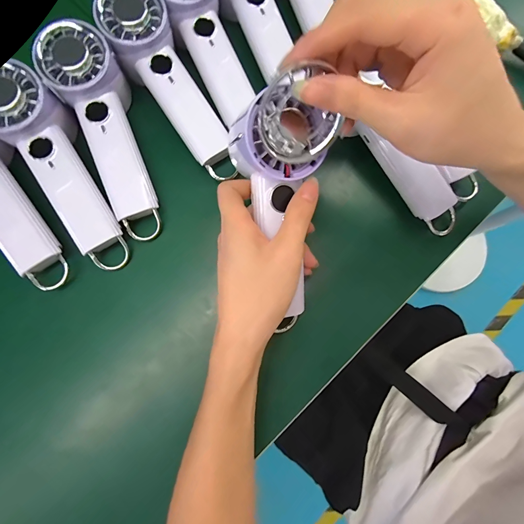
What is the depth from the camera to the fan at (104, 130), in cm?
28.1
